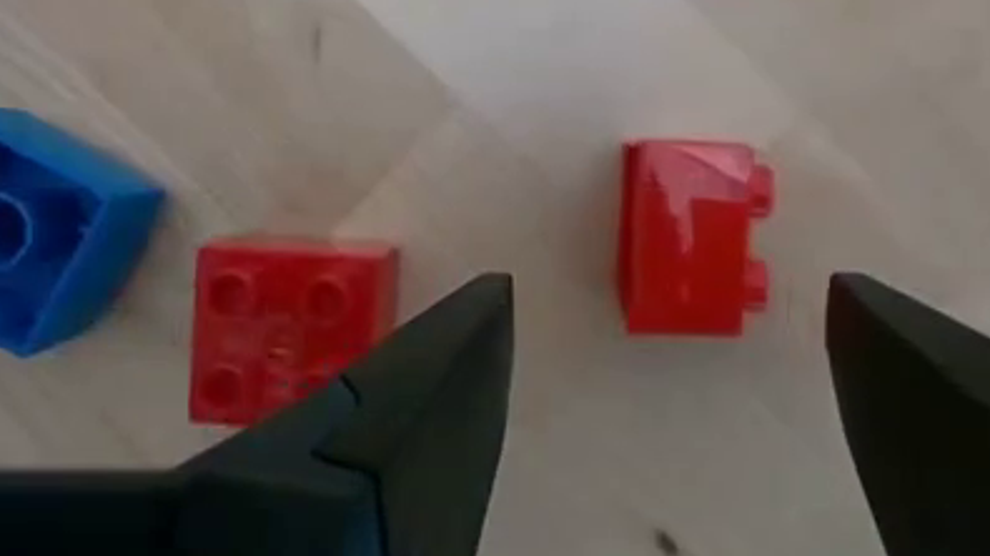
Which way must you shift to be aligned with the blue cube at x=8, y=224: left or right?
left
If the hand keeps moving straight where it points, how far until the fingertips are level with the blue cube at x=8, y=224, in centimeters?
~2.9 cm
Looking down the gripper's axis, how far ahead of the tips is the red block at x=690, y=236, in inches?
~0.9 in
